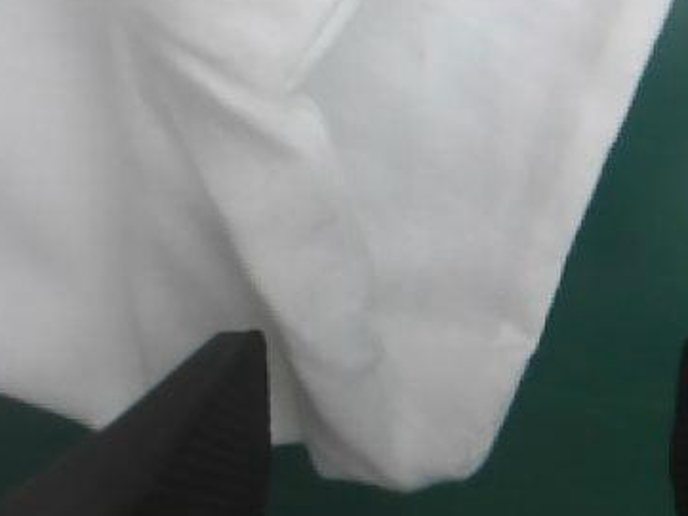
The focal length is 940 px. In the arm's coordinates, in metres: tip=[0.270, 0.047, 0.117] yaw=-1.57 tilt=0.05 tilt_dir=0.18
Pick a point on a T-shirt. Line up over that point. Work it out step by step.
T-shirt: at (408, 393)
Spot straight below the gripper: (471, 287)
Error right in the picture ~ -0.010 m
Error up in the picture ~ -0.017 m
Picture right, in the arm's axes = (cos(yaw), sin(yaw)) = (cos(-1.57), sin(-1.57)) = (0.001, -1.000)
Picture up, in the arm's axes = (-sin(yaw), cos(yaw)) = (1.000, 0.001)
Move = error right * picture right + error up * picture up = -0.010 * (0.001, -1.000) + (-0.017) * (1.000, 0.001) = (-0.017, 0.010) m
Target = tip + move = (0.270, 0.047) + (-0.017, 0.010) = (0.253, 0.057) m
Length of the move = sqrt((-0.017)**2 + 0.010**2) = 0.01972 m
Lined up already (within 0.02 m)? 0.01972 < 0.02, so yes
